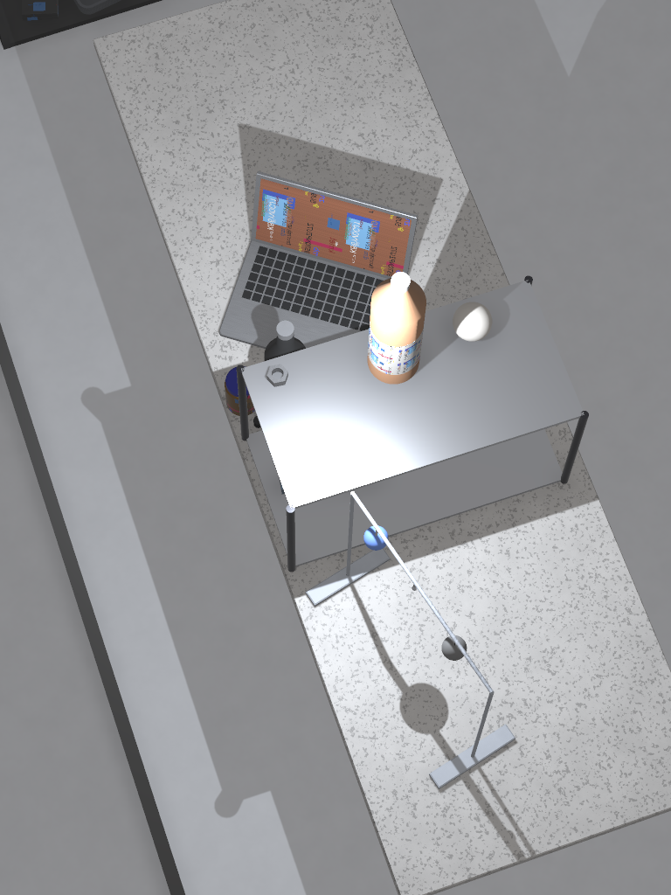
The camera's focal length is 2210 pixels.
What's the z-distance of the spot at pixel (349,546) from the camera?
about 3.75 m

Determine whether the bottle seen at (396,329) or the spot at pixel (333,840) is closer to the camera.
the bottle seen at (396,329)

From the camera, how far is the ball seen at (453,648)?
about 3.45 m

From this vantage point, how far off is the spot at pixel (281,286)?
about 4.10 m

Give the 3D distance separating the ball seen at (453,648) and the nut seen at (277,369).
about 0.59 m

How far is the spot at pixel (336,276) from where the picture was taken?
about 4.11 m

